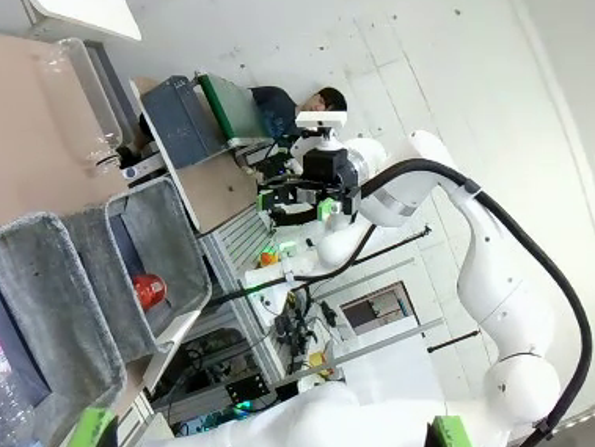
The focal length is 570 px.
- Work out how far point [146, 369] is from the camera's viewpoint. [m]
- 0.88 m
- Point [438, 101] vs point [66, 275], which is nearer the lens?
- point [66, 275]
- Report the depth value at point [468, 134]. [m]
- 3.84 m
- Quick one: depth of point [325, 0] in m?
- 3.76 m
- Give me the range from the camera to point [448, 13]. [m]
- 3.74 m
